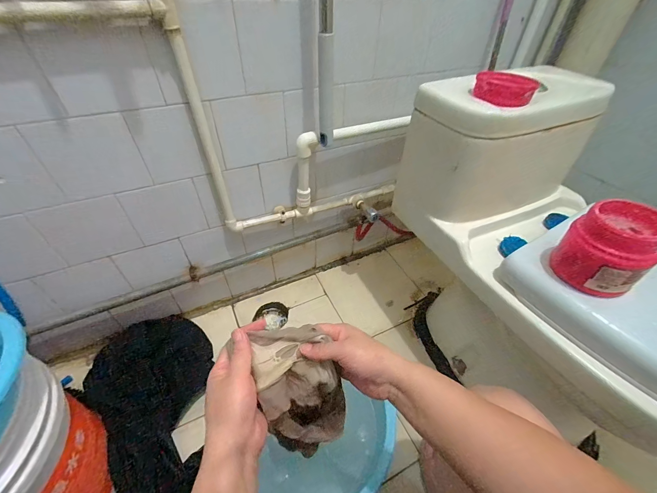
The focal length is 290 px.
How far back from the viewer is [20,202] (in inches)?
20.74

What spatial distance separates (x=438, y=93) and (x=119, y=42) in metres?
0.53

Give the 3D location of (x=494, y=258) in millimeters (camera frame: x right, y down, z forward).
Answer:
(316, 22, 548)

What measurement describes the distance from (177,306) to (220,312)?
0.12 metres

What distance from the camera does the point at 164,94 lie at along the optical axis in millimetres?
521

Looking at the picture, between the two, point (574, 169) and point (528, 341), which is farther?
point (574, 169)

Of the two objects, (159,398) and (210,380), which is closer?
(210,380)

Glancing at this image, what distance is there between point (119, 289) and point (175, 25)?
23.41 inches

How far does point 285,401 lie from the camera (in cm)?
31.6

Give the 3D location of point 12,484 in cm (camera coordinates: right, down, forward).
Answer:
(-40.5, 30.6, 37.0)

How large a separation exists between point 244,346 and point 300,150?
0.47 m

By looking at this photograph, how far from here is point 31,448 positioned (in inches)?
15.41

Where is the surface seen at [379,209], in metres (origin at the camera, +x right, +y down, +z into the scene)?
(0.173, -0.126, 0.987)

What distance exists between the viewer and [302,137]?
0.65 m

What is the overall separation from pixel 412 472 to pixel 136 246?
0.78m

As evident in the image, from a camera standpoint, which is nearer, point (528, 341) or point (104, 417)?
point (528, 341)

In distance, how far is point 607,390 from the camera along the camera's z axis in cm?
38.9

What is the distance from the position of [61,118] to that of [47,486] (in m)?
0.57

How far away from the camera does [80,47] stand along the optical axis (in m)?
0.44

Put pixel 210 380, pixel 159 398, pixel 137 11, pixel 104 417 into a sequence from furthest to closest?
pixel 159 398
pixel 104 417
pixel 137 11
pixel 210 380

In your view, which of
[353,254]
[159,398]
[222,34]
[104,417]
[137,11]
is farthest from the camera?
[353,254]

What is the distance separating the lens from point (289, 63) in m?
0.58

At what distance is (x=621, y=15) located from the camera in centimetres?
69.7
